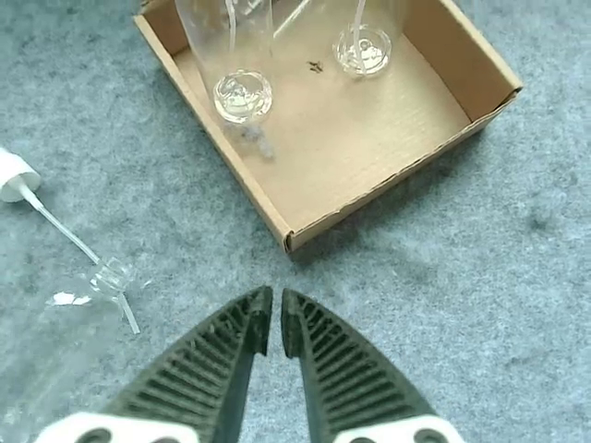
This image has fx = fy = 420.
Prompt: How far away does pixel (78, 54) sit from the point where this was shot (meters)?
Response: 0.266 meters.

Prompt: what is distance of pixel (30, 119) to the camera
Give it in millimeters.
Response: 255 millimeters.

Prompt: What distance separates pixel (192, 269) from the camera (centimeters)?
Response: 23.5 centimeters.

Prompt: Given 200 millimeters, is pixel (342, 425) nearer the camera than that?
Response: Yes.

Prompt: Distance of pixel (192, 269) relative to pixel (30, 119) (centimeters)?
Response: 13.9 centimeters.

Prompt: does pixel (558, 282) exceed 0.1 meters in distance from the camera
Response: Yes.

